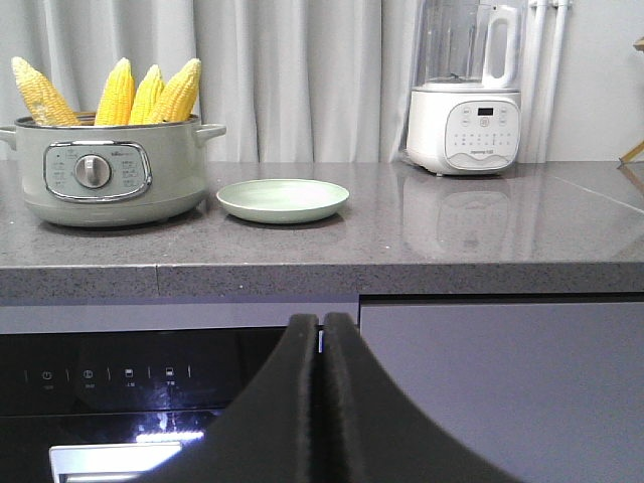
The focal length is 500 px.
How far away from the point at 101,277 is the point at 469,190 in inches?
24.41

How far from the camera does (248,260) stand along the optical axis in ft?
1.83

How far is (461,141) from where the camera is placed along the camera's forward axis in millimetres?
947

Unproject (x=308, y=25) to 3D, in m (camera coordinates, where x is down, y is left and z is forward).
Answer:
(-0.424, 0.030, 1.061)

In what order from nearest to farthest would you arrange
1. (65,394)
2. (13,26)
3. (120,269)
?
(120,269) < (65,394) < (13,26)

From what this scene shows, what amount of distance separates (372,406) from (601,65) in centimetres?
127.7

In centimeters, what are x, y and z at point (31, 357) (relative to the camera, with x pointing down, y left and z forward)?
(15.1, 33.4, 57.8)

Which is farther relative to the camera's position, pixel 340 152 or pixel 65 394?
pixel 340 152

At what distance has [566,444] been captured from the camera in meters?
0.66

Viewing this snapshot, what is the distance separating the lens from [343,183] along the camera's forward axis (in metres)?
0.94

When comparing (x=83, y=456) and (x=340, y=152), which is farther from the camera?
(x=340, y=152)

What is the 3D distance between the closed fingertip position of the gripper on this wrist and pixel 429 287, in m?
0.47

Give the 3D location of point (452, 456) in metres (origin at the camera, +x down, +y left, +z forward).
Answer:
(0.030, -0.017, 0.065)

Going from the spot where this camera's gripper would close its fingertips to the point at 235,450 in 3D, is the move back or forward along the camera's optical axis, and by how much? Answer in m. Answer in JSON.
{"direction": "back", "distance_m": 0.055}

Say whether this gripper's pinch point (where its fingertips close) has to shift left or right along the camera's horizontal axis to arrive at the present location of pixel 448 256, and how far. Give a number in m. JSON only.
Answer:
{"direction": "right", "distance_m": 0.145}

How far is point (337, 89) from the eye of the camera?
112.1cm

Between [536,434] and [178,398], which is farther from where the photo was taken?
[536,434]

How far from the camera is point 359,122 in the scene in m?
1.13

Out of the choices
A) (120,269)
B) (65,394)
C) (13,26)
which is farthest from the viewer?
(13,26)

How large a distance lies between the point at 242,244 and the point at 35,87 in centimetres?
35.3

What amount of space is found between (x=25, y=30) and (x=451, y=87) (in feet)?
2.89

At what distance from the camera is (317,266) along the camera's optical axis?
552mm

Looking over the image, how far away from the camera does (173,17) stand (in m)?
1.04

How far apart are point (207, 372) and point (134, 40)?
776 millimetres

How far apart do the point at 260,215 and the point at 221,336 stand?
6.46 inches

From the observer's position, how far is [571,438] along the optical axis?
0.66 meters

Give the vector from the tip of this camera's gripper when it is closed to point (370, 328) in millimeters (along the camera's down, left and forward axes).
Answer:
(92, -57, 472)
